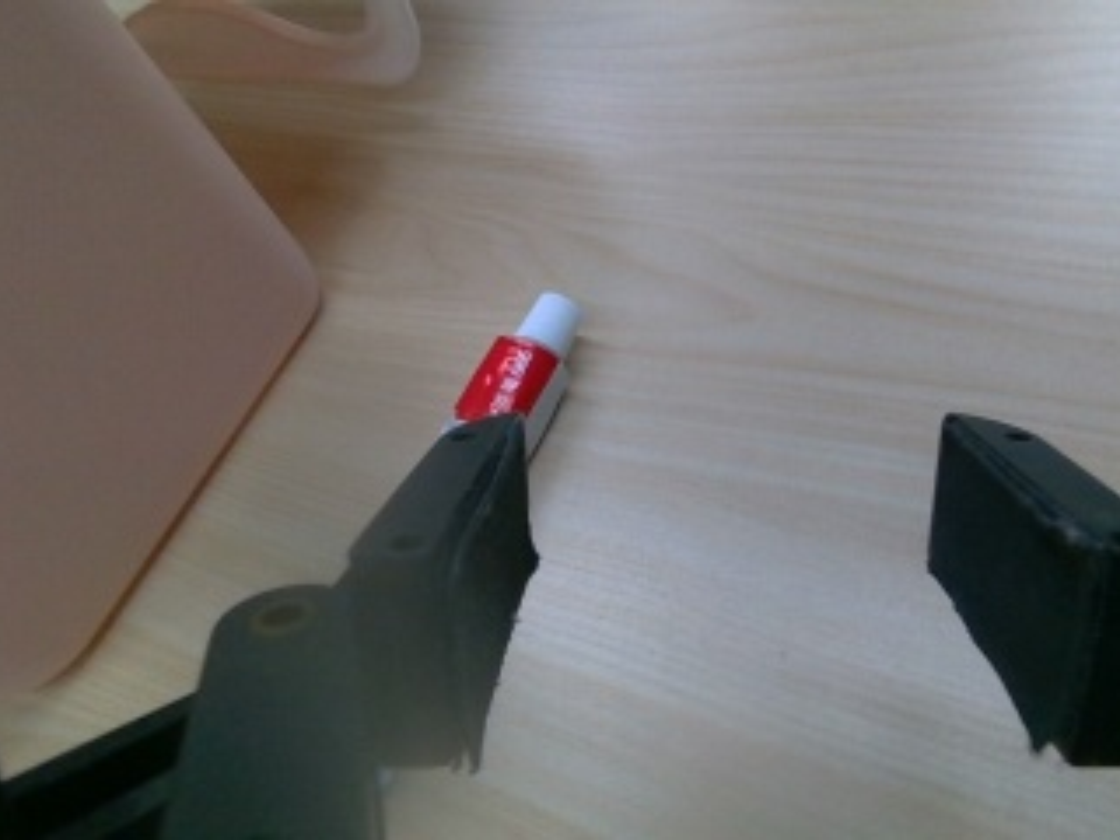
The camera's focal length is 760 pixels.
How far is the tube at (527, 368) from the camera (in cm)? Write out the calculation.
Real span ≈ 2.1 cm
Edges: (493, 351), (565, 387)
Span in pixels = √((565 - 493)² + (387 - 351)²) = 80 px
Distance from the camera = focal length · real span / span in pixels = 760 · 2.1 / 80 = 19.9 cm
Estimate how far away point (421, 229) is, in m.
0.259
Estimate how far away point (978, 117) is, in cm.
23.2
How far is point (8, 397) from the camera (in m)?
0.165
